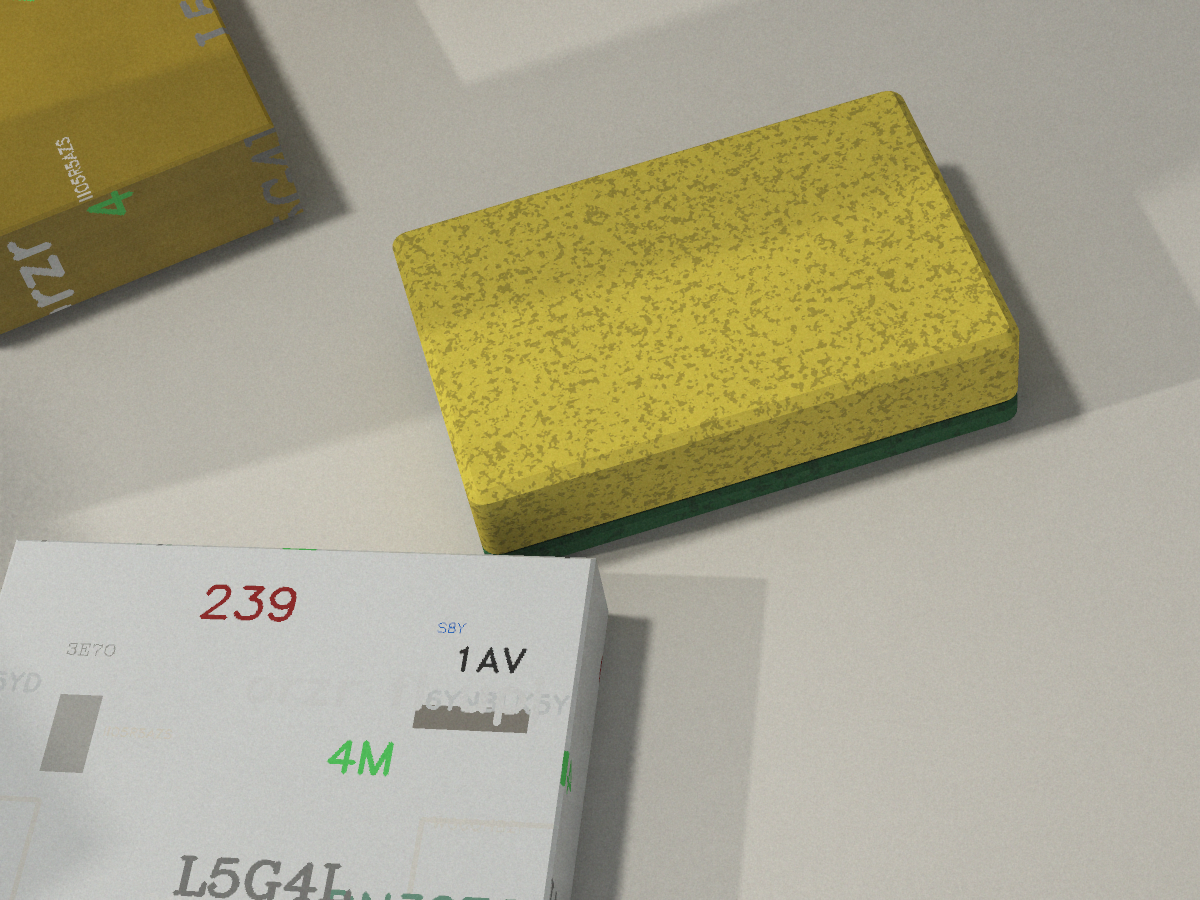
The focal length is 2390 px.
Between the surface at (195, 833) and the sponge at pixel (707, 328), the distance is 13.6 cm.
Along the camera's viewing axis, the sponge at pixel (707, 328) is 46.1 cm out.
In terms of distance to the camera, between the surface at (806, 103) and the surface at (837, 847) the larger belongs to the surface at (806, 103).
